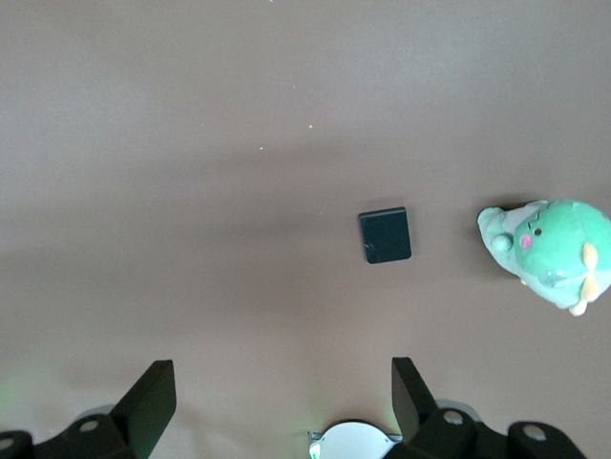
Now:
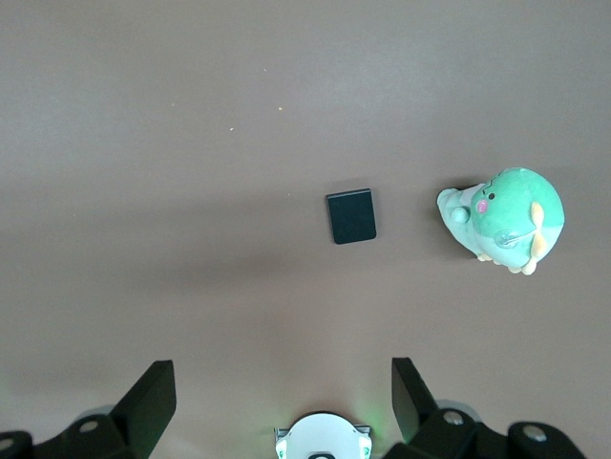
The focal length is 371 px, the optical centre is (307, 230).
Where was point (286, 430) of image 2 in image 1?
[320, 434]
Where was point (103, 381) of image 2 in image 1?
hidden
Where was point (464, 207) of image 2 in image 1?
[507, 235]
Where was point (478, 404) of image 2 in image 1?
hidden
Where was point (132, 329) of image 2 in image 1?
[172, 337]
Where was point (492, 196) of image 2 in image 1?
[538, 232]
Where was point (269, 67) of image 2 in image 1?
[298, 83]
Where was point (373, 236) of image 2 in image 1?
[408, 256]
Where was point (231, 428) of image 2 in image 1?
[267, 429]
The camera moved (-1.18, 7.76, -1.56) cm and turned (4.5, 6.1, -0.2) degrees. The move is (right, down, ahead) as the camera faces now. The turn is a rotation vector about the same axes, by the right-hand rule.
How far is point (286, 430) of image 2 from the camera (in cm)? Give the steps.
Match in image 1: (320, 434)
Lens distortion: small
With the camera's turn undone = (320, 434) rotated by (-4.5, -6.1, 0.2) degrees = (279, 474)
Shift in y = 474 - 430 = 44 px
Pixels from centre = 474 - 230 = 244 px
Depth = (focal length · move down - pixels from centre · move ahead) / shift = (371 · 7.76 - 244 · (-1.56)) / 44 = (2878.96 - (-380.64)) / 44 = 3259.6 / 44 = 74.1 cm
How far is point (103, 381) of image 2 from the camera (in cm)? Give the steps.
Match in image 1: hidden, so can't triangulate
Estimated depth ≈ 71.5 cm
